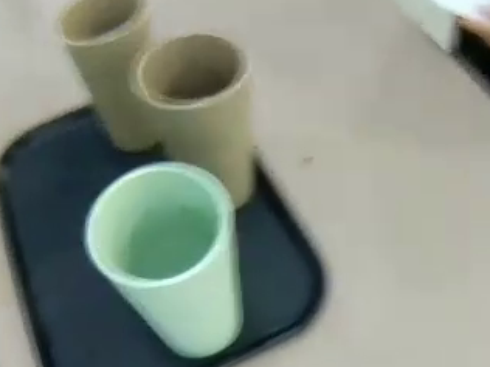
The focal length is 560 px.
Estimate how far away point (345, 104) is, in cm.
59.6
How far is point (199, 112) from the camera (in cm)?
38.2
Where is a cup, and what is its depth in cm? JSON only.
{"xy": [160, 225], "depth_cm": 39.3}
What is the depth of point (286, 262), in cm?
49.6
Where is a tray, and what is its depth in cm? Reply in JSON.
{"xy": [106, 364], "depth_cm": 44.5}
